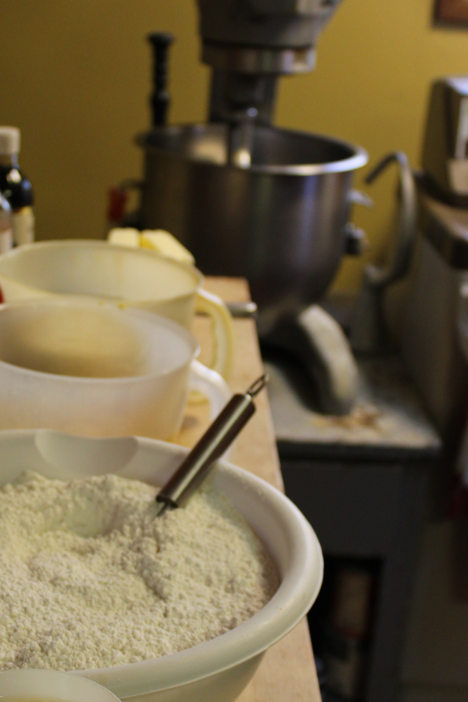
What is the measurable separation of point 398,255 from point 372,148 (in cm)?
44

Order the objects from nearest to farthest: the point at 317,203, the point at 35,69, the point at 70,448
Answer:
the point at 70,448
the point at 317,203
the point at 35,69

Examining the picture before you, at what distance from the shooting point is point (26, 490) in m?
0.63

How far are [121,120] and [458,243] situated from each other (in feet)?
2.85

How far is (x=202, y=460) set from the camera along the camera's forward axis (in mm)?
634

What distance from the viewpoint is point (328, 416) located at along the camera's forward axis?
163 centimetres

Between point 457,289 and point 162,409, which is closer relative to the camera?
point 162,409

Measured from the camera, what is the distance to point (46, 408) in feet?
2.45

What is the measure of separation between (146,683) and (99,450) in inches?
10.0

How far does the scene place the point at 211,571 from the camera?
22.0 inches

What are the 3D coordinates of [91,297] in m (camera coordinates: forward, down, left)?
(0.90, -0.05, 0.14)

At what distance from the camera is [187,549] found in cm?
58

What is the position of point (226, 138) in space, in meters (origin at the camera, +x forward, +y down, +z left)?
(1.73, -0.39, 0.01)

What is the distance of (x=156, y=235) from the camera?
1158mm

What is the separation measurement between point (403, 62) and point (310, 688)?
176cm

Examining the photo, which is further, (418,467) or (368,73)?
(368,73)

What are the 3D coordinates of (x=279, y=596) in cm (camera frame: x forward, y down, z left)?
(50, 13, -2)

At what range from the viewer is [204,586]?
546 millimetres

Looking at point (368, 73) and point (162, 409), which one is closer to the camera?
point (162, 409)

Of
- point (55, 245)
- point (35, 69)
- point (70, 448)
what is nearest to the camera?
point (70, 448)

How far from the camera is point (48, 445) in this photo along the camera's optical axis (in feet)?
2.18

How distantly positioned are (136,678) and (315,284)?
116 cm

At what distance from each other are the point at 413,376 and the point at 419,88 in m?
0.71
